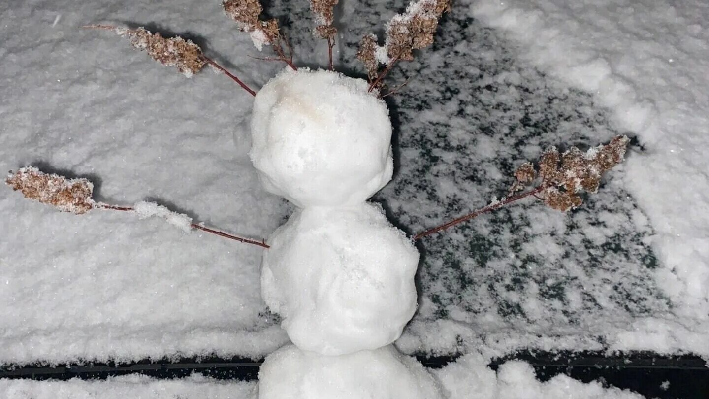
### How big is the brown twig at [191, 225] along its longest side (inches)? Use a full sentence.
The estimate for the length of the brown twig at [191, 225] is 5.1 in.

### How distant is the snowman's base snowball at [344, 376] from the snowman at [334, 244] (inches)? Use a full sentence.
From the snowman at [334, 244] to the snowman's base snowball at [344, 376] it is 3.8 in.

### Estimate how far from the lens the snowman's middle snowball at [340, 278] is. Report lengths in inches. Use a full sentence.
The snowman's middle snowball at [340, 278] sits 20.5 in from the camera.

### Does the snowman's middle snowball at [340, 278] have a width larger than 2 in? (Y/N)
Y

